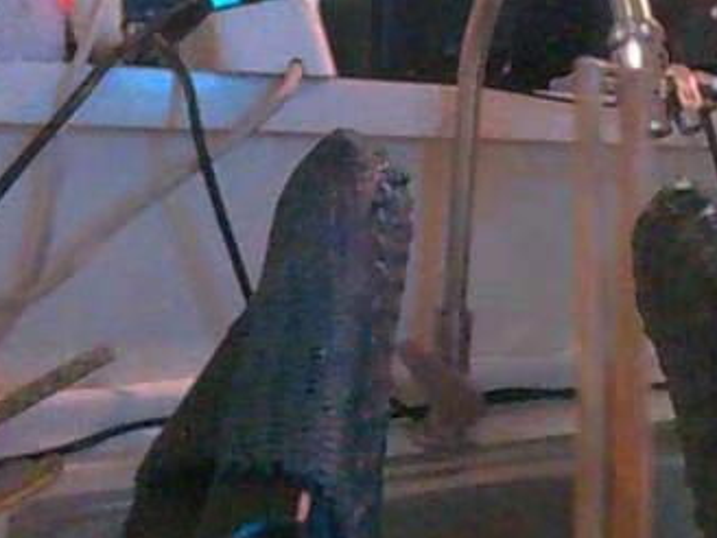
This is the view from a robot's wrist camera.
Operator: Of the spot at pixel (197, 1) and the spot at pixel (357, 173), which sits deeper in the scene?
Robot: The spot at pixel (197, 1).
Operator: Of the spot at pixel (182, 420) and the spot at pixel (394, 184), which sits deeper in the scene?
Robot: The spot at pixel (394, 184).
Operator: distance from camera to the spot at pixel (372, 322) in meters?
Robot: 0.080 metres.
Operator: Compute the depth of the spot at pixel (405, 243) in camera coordinates. Answer in meters.
Robot: 0.097 metres.
Operator: depth of the spot at pixel (707, 396)
Answer in meters.
Robot: 0.080 metres.
